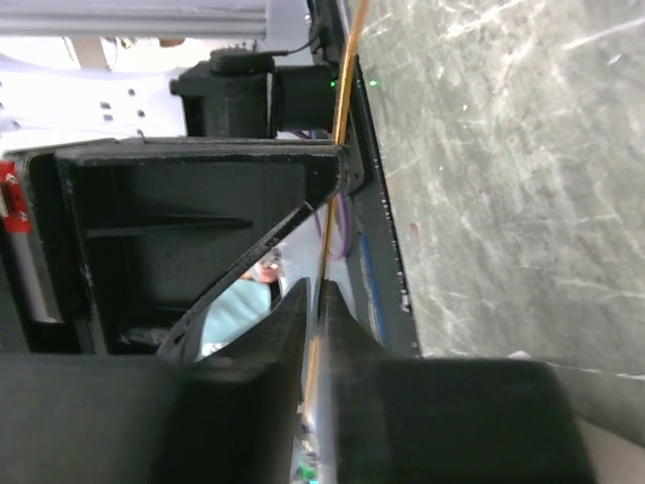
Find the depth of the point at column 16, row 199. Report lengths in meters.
Approx. 0.103 m.
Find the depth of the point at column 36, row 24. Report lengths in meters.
Approx. 0.567 m.
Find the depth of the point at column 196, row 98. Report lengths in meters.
Approx. 0.328 m.
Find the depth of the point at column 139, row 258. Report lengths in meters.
Approx. 0.131 m.
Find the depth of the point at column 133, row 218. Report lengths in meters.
Approx. 0.124 m.
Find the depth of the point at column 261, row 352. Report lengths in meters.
Approx. 0.080 m.
